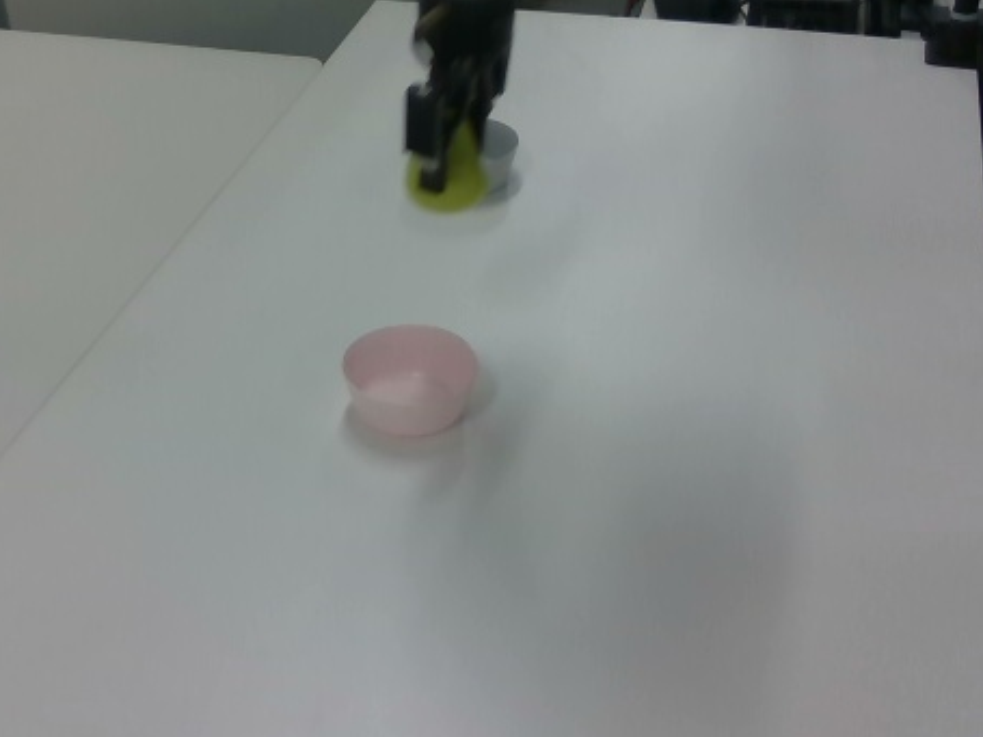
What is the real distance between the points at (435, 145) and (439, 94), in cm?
4.5
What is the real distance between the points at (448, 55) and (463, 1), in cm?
4.5
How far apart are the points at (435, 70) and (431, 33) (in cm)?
2.9
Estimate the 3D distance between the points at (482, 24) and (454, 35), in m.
0.022
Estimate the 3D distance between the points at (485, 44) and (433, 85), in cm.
4.9
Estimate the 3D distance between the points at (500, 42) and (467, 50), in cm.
2.6
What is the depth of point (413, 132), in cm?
102.6
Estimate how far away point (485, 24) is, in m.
0.980
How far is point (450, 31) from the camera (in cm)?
98.6
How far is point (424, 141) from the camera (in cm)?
102.5
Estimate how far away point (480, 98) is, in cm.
108.2
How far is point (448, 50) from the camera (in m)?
0.996
